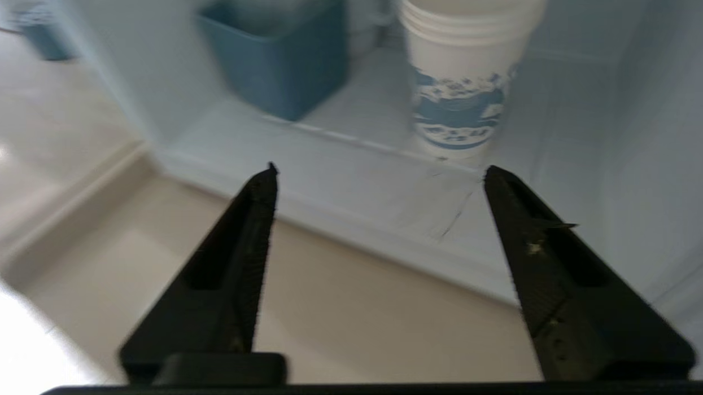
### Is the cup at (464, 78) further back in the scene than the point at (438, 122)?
no

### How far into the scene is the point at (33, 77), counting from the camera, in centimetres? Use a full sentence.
The estimated depth of the point at (33, 77) from the camera is 53.6 centimetres.

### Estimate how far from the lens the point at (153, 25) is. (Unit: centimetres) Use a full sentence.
In this image, the depth of the point at (153, 25) is roughly 25.0 centimetres.

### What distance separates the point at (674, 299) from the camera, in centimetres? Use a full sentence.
Looking through the camera, the point at (674, 299) is about 14.1 centimetres away.

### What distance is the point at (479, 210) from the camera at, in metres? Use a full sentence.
The point at (479, 210) is at a depth of 0.224 metres.

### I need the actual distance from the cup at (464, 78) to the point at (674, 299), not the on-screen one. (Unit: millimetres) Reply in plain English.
Straight-line distance, the cup at (464, 78) to the point at (674, 299): 131 millimetres.

